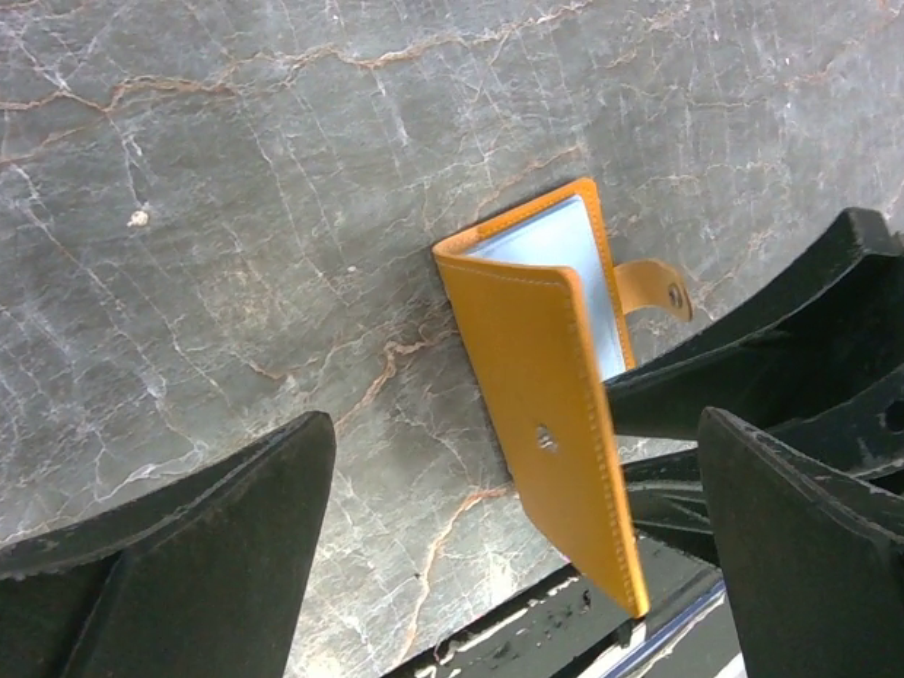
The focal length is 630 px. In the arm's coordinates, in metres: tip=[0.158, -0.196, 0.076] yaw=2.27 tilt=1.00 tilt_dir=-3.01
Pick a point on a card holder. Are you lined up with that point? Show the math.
Card holder: pixel (531, 308)
Spot straight below the gripper: (372, 390)
Offset right in the picture ~ 0.016 m
Offset up in the picture ~ 0.027 m
Picture right, in the arm's axes = (cos(yaw), sin(yaw)) = (cos(2.27), sin(2.27)) = (-0.644, 0.765)
Picture up, in the arm's axes = (-sin(yaw), cos(yaw)) = (-0.765, -0.644)
Move = offset right * picture right + offset up * picture up = 0.016 * (-0.644, 0.765) + 0.027 * (-0.765, -0.644) = (-0.031, -0.005) m
New position = tip + move = (0.158, -0.196) + (-0.031, -0.005) = (0.127, -0.201) m
Length of the move = sqrt((-0.031)**2 + (-0.005)**2) = 0.031 m
Lined up (within 0.02 m)? 0.031 >= 0.02, so no
